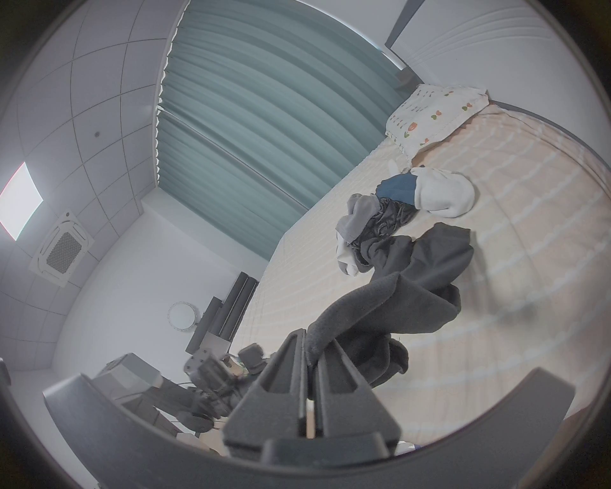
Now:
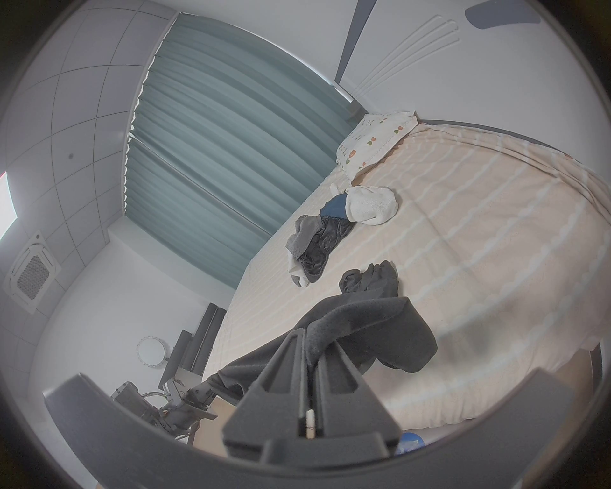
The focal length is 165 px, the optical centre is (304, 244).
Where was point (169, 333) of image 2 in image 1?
[200, 299]
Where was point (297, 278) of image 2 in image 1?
[344, 265]
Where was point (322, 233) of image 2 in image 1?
[379, 217]
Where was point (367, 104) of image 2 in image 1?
[424, 73]
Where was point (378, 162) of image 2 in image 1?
[443, 140]
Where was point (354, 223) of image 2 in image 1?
[418, 211]
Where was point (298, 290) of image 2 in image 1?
[344, 277]
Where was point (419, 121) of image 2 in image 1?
[490, 102]
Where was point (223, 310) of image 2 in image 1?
[255, 280]
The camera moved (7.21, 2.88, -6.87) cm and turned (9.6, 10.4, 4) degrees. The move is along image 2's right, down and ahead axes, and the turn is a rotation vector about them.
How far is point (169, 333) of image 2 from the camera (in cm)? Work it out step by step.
Match in image 1: (200, 299)
Lens distortion: too large to triangulate
Depth by eye ≈ 205.7 cm
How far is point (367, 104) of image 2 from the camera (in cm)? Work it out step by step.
Match in image 1: (424, 73)
Lens distortion: too large to triangulate
Depth by eye ≈ 81.7 cm
